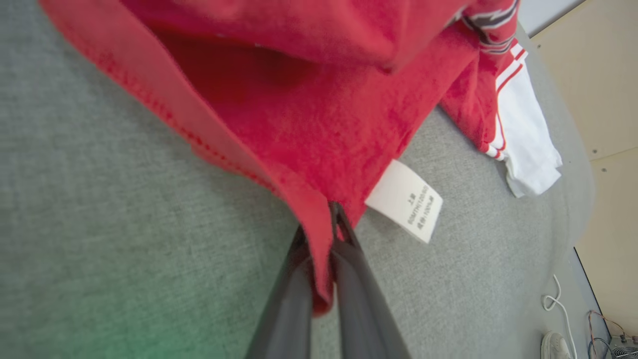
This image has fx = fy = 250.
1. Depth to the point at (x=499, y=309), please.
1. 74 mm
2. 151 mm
2
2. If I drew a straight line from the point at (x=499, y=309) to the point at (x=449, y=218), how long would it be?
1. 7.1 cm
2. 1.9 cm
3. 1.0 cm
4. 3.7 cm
1
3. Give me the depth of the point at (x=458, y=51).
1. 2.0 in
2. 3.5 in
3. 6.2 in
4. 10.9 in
3
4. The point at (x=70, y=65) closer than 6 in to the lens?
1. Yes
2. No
1
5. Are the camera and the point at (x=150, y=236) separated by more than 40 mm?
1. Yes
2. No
1
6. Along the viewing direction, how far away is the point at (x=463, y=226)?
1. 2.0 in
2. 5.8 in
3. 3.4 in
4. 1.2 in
2
